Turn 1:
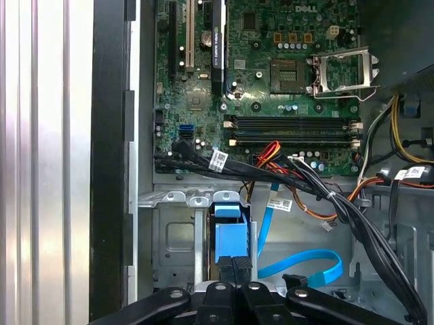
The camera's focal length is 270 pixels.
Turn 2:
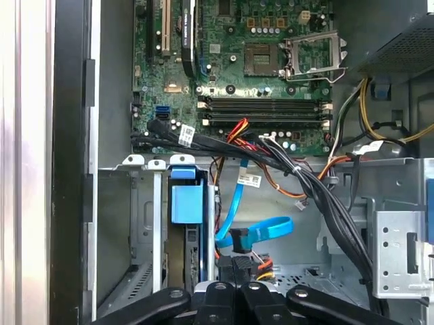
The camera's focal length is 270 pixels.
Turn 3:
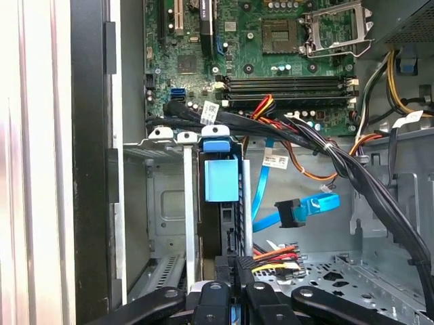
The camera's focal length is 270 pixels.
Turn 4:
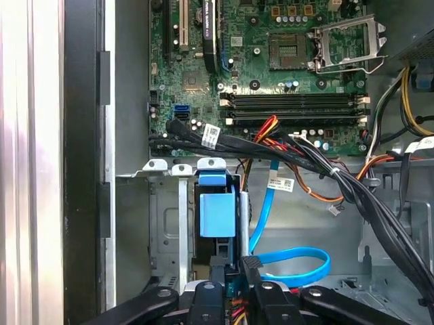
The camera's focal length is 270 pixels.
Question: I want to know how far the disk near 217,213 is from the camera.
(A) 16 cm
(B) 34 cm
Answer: (A)

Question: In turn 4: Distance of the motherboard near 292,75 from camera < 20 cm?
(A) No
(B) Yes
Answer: (A)

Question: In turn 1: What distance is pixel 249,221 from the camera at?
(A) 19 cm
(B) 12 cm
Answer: (A)

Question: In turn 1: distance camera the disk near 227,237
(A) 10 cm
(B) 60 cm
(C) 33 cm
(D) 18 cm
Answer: (D)

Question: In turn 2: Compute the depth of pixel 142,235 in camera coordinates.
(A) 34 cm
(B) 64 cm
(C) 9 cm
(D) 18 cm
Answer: (A)

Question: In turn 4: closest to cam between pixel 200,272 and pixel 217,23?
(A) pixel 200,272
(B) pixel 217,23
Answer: (A)

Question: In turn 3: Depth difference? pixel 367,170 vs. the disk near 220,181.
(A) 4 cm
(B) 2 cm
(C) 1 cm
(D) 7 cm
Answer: (D)

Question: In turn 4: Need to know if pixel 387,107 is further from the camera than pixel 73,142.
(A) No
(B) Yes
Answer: (B)

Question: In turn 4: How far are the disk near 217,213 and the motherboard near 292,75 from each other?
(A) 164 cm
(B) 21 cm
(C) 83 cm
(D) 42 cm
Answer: (B)

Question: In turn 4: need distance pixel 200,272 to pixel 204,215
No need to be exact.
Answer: 4 cm

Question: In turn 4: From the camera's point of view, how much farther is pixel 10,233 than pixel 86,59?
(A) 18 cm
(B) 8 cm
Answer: (A)

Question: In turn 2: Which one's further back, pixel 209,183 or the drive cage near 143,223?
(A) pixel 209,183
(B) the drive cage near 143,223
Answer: (B)

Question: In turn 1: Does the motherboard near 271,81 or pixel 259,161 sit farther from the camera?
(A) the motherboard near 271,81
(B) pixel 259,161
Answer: (A)

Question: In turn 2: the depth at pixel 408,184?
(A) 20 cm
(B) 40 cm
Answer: (A)

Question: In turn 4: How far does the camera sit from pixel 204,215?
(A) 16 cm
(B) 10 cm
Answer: (A)

